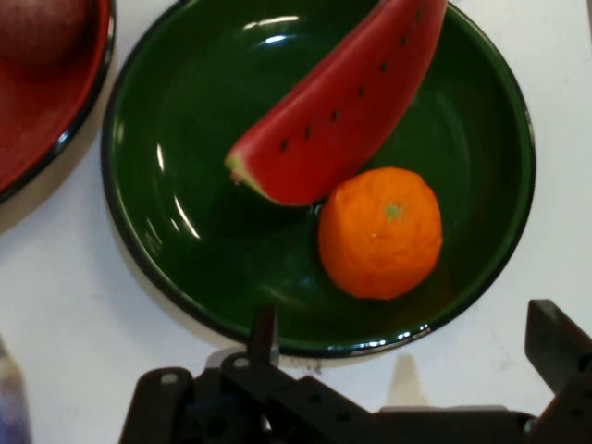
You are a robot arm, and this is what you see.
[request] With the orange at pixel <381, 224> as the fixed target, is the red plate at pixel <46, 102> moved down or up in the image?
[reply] down
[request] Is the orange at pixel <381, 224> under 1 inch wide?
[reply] nope
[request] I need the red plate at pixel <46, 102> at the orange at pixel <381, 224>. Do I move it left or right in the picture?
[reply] right
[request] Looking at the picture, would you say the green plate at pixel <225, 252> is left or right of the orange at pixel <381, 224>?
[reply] left
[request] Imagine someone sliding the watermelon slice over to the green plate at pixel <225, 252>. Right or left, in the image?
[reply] left
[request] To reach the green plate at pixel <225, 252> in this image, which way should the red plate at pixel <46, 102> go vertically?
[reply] down
